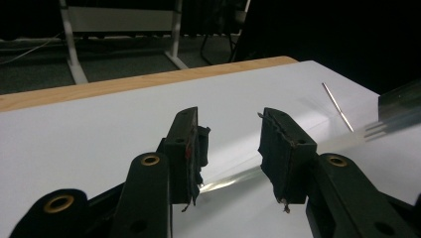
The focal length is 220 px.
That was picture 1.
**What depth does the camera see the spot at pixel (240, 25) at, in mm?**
About 1633 mm.

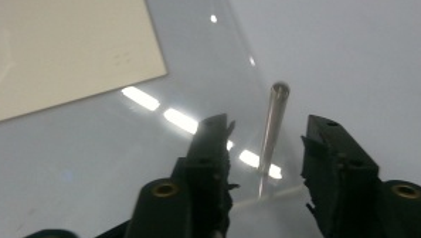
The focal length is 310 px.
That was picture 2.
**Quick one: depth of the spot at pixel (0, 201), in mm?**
Depth: 158 mm.

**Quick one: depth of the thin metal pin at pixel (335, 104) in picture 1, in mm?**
Roughly 431 mm from the viewpoint.

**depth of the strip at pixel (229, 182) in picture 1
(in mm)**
Around 232 mm.

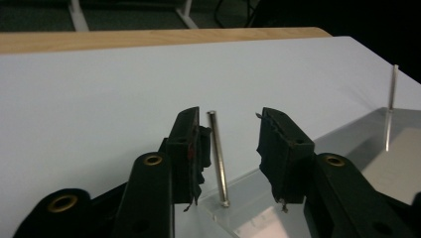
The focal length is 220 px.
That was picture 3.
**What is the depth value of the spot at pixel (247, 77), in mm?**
280 mm.

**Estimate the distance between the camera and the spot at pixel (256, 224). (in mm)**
Estimated at 157 mm.

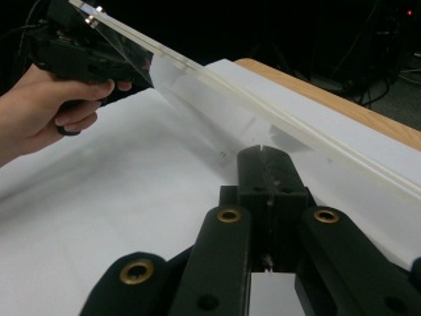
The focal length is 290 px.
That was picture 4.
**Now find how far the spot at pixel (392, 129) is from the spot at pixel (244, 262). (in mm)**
Just about 464 mm.

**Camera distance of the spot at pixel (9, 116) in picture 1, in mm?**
The camera is 244 mm from the spot at pixel (9, 116) in picture 1.

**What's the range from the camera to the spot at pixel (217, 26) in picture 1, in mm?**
The spot at pixel (217, 26) in picture 1 sits about 1719 mm away.

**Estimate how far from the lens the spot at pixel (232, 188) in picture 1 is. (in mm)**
It's roughly 227 mm from the lens.

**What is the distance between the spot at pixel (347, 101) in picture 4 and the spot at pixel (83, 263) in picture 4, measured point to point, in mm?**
Straight line: 464 mm.

